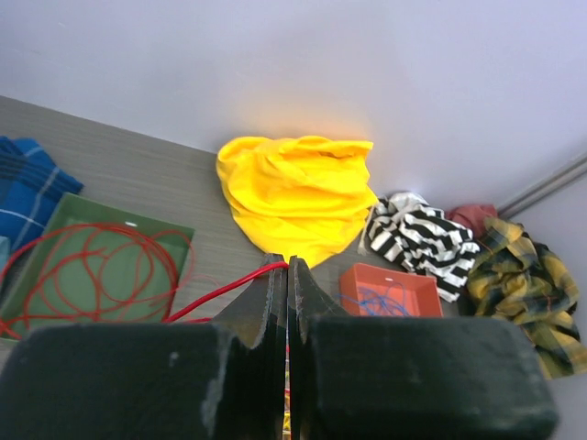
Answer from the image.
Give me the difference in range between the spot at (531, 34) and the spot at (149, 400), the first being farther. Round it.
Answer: Roughly 0.49 m.
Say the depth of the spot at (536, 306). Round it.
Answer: Roughly 0.63 m.
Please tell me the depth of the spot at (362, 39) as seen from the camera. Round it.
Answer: Roughly 0.52 m.
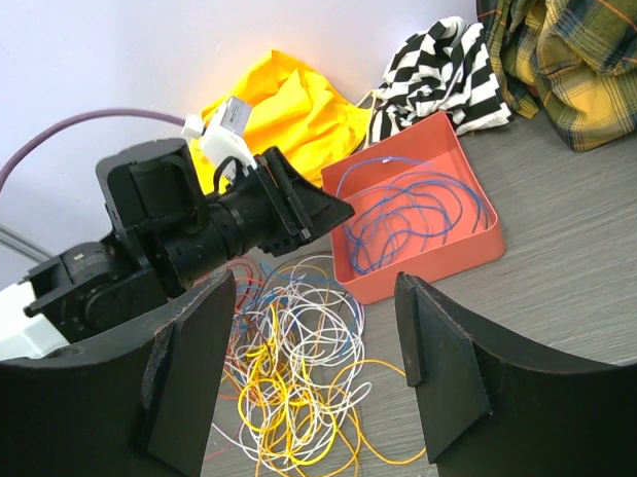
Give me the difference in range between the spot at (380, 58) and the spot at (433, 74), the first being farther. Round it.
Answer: Roughly 0.14 m.
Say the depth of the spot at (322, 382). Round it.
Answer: Roughly 0.45 m.
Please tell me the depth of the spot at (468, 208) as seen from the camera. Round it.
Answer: Roughly 0.49 m.
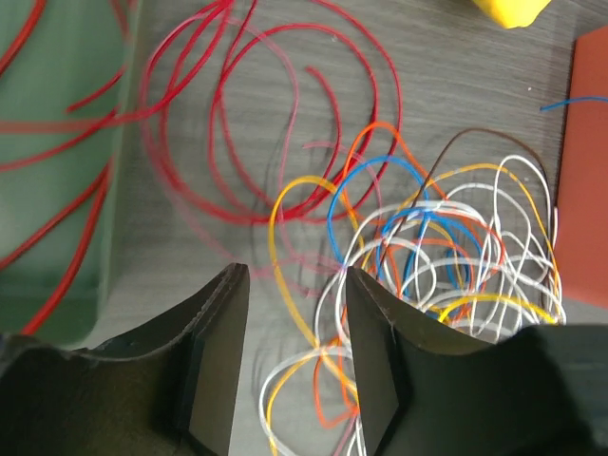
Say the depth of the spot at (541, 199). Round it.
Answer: Roughly 0.28 m.
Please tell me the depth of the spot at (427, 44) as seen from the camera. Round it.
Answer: Roughly 0.23 m.
